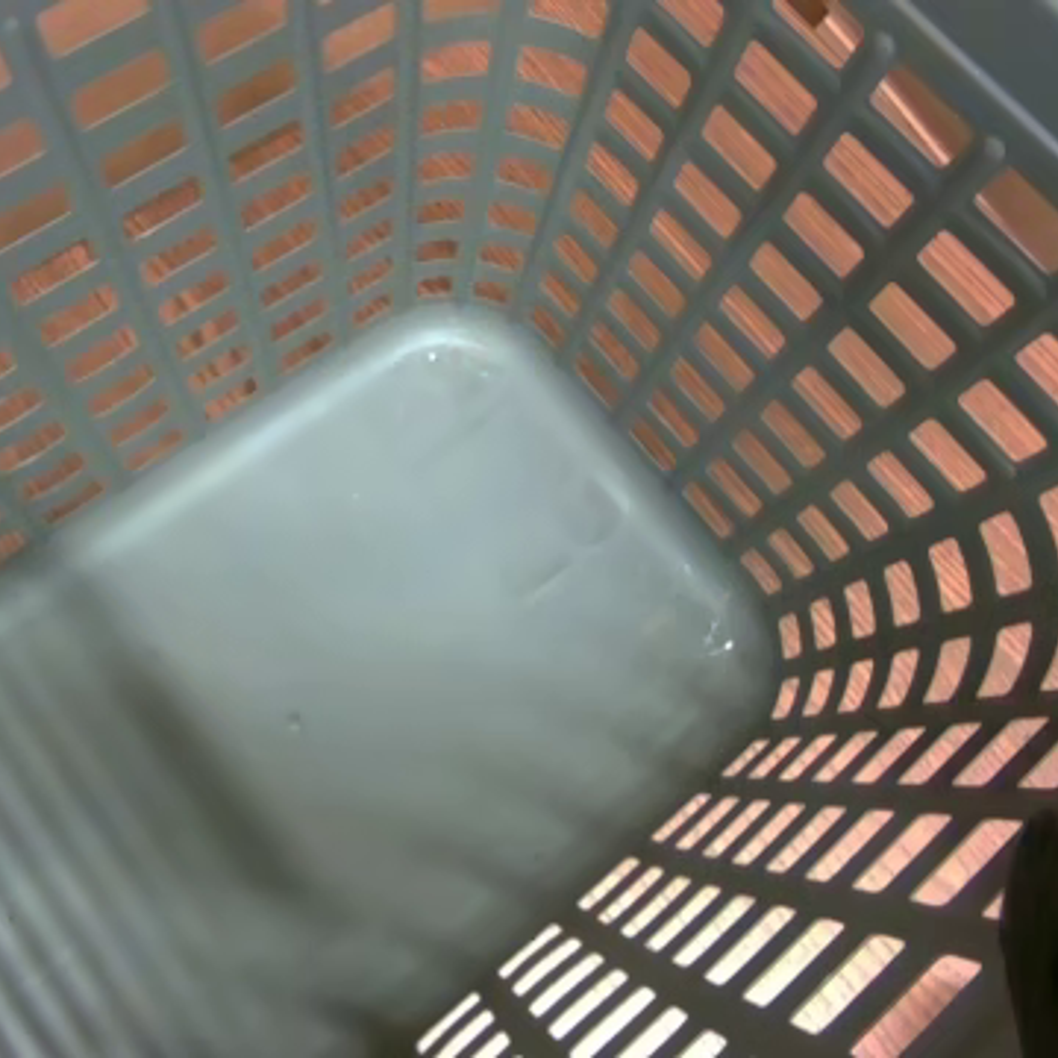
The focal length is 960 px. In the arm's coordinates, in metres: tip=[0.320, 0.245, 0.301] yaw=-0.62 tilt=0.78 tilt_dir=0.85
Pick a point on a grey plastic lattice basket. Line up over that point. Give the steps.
Grey plastic lattice basket: pixel (471, 177)
Spot straight below the gripper: (363, 853)
Gap right in the image ≈ 0.028 m
Gap up in the image ≈ 0.230 m
Image right, in the arm's axes = (cos(yaw), sin(yaw)) = (cos(-0.62), sin(-0.62)) = (0.814, -0.581)
Image up, in the arm's axes = (-sin(yaw), cos(yaw)) = (0.581, 0.814)
Move = gap right · image right + gap up · image up = 0.028 · (0.814, -0.581) + 0.230 · (0.581, 0.814) = (0.156, 0.171) m
New position = tip + move = (0.320, 0.245) + (0.156, 0.171) = (0.476, 0.416) m
Length of the move = √(0.156² + 0.171²) = 0.231 m
Lined up before the move (within 0.02 m)? 0.231 ≥ 0.02, so no
